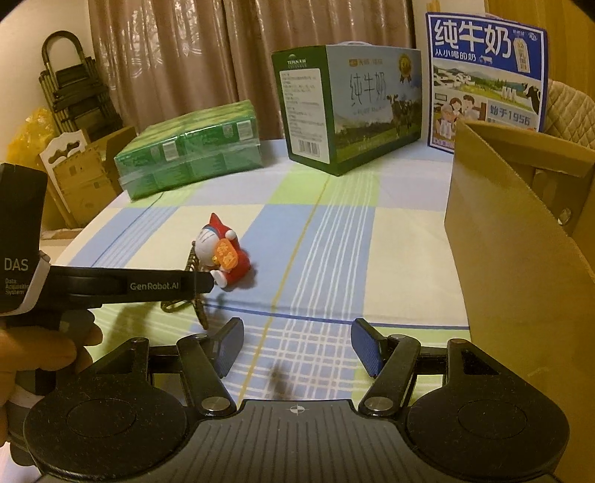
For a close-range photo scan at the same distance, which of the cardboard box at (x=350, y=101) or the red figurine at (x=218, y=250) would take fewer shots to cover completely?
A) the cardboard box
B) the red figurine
B
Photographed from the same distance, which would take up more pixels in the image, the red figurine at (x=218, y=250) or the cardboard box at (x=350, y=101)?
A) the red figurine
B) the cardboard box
B
